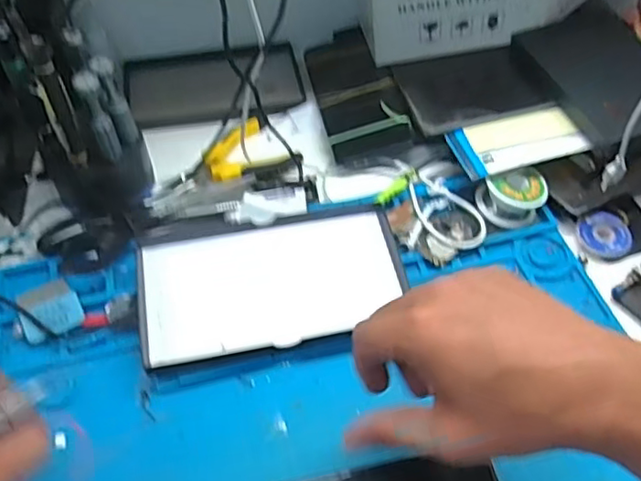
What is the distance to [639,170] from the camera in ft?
1.897

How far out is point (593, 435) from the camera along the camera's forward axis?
26.5cm

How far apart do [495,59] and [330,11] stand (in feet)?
0.620

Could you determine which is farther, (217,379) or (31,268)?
(31,268)

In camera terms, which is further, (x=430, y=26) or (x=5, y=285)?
(x=430, y=26)

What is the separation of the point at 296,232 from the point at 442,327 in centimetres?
24.1

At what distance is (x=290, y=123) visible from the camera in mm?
607

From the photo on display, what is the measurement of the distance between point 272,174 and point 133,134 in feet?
0.395

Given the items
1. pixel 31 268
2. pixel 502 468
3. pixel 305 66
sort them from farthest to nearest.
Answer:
pixel 305 66 → pixel 31 268 → pixel 502 468

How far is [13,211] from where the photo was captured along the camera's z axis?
53.5cm

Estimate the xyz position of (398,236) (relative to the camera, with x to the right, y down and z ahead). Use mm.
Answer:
(64, -3, 504)

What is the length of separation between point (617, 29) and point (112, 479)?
599 mm

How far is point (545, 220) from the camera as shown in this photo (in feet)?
1.741

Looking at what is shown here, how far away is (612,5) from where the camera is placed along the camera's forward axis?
65.1cm

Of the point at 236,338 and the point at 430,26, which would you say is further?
the point at 430,26

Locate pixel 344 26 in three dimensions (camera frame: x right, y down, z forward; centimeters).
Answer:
(2.7, -23.8, 68.1)

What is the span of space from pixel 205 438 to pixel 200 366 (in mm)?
51

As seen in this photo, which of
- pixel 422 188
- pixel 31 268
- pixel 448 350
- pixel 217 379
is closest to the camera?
pixel 448 350

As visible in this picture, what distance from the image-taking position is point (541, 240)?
20.22 inches

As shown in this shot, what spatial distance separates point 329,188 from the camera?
558 mm

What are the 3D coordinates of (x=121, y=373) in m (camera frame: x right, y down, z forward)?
(-0.138, 0.093, 0.438)

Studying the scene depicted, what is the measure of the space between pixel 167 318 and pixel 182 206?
108 mm

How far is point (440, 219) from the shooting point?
517 mm
